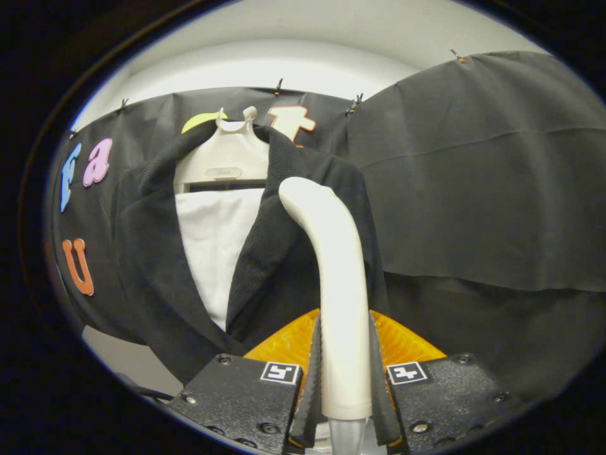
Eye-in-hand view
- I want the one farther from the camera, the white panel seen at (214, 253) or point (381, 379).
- the white panel seen at (214, 253)
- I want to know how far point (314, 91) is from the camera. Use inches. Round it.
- 30 inches
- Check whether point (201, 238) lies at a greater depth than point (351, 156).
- no
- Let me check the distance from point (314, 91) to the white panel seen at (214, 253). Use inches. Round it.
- 38 inches
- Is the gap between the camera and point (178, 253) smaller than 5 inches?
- no
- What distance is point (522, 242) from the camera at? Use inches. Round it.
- 9 inches
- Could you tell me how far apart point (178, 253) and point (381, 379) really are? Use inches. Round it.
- 9 inches
